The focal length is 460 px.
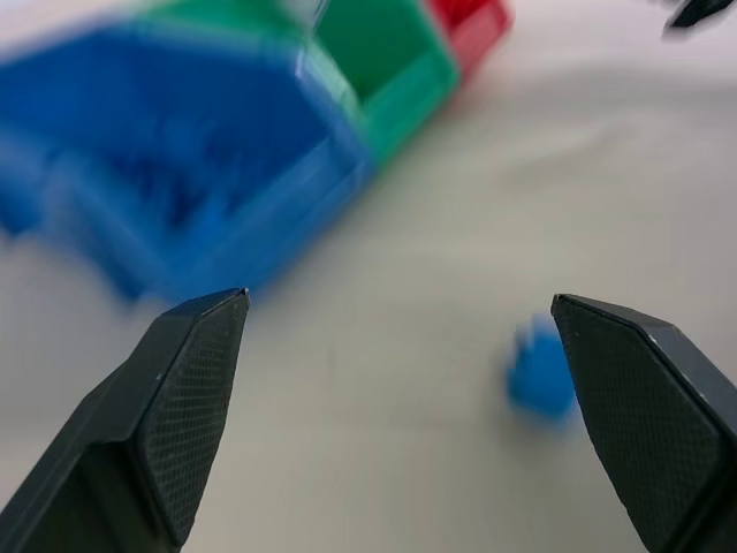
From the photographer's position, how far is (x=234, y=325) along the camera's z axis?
0.307ft

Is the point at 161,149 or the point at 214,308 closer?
the point at 214,308

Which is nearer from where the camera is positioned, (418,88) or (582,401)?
(582,401)

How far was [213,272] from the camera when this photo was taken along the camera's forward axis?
168 mm

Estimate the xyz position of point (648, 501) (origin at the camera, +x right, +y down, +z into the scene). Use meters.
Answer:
(0.042, 0.034, 0.068)

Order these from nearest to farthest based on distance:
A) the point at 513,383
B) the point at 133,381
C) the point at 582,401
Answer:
1. the point at 133,381
2. the point at 582,401
3. the point at 513,383

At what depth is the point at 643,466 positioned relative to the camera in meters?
0.07

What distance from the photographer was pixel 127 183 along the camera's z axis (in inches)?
10.01

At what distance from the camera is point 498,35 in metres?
0.36

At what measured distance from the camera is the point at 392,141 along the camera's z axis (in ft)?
0.82

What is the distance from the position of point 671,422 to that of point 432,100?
261 millimetres

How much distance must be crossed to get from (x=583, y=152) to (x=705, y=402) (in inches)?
10.44

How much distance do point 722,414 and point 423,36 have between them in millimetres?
302

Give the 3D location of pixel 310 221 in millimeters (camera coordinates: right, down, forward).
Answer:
(-26, -25, 202)

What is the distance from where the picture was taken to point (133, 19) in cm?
23.8

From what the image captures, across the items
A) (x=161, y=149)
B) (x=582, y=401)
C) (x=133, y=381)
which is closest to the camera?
(x=133, y=381)

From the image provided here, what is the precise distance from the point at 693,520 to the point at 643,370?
21mm

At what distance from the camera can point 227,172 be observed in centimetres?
26.0

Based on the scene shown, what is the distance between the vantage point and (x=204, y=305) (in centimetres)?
8.3

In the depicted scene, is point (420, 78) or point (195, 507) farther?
point (420, 78)

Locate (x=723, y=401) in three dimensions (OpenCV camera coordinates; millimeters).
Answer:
(47, 16, 60)

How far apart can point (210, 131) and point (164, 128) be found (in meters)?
0.03
